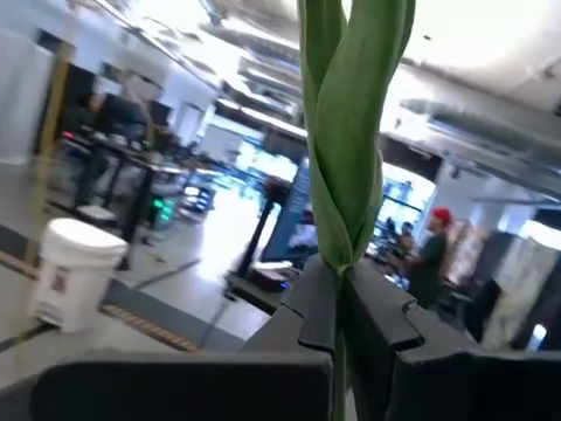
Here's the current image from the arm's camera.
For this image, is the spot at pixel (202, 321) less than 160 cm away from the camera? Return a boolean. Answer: False
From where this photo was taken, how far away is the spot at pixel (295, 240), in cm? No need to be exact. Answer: 150 cm
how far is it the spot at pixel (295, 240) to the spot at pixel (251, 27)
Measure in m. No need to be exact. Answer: 3.82 m
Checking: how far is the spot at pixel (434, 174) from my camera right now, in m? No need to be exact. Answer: 5.16 m
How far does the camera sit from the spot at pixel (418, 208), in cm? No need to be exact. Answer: 515 cm
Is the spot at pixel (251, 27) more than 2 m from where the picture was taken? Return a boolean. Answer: True
